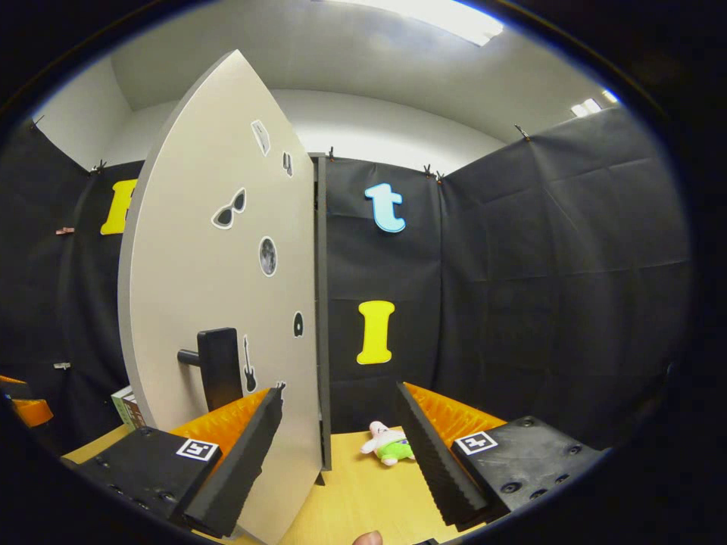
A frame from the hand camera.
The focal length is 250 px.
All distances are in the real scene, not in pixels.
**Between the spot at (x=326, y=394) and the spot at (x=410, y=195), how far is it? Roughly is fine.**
1.16 metres.

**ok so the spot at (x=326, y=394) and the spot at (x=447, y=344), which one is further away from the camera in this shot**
The spot at (x=447, y=344).

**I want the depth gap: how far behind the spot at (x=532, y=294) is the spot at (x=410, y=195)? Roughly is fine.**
0.50 metres.

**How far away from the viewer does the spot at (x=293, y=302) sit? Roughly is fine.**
0.34 metres.

